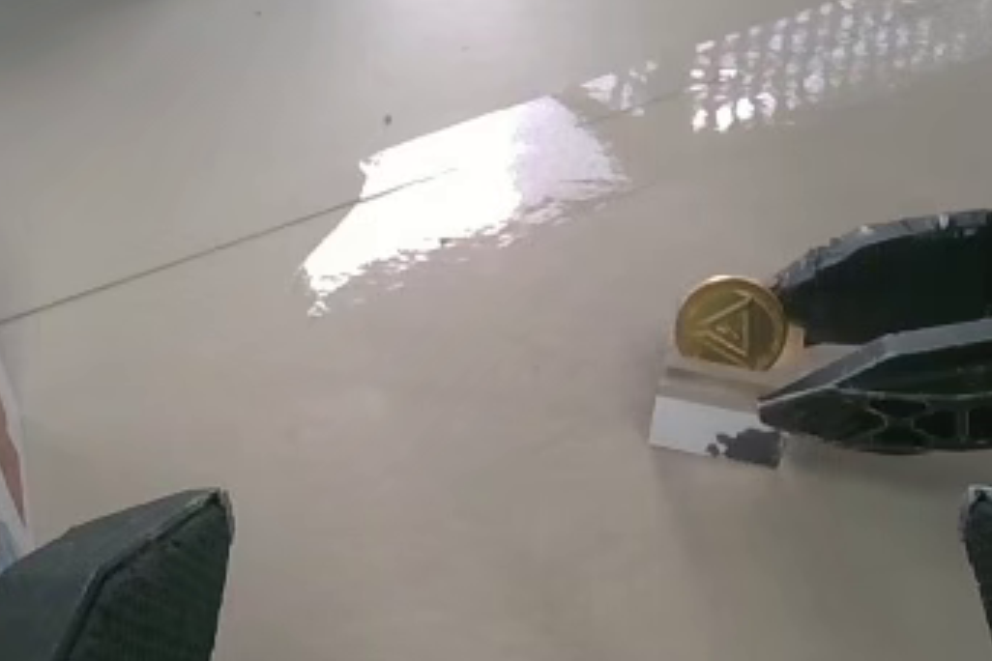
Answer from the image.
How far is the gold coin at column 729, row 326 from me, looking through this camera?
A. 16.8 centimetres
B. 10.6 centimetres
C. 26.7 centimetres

C

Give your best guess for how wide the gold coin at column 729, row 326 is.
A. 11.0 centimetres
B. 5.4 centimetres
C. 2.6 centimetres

C

